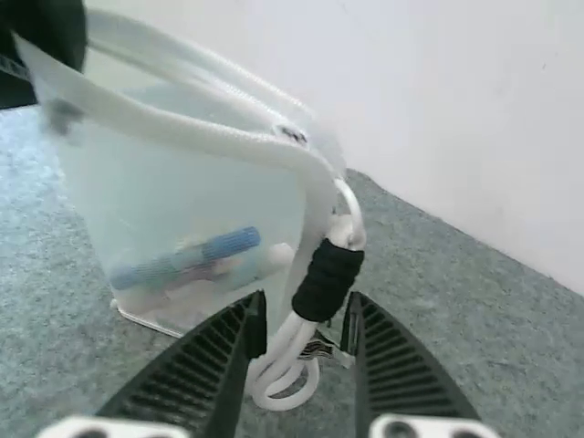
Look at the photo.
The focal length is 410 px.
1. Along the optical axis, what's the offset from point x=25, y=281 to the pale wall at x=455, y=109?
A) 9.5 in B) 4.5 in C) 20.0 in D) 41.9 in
B
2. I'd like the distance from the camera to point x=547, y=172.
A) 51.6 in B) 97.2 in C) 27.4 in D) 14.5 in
D
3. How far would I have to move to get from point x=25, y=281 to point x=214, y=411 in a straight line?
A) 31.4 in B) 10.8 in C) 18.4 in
B
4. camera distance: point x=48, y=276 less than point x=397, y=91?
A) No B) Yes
B
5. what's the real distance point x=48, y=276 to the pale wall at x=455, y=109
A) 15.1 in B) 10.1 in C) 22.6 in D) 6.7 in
A
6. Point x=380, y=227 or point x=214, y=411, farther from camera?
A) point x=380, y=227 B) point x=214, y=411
A
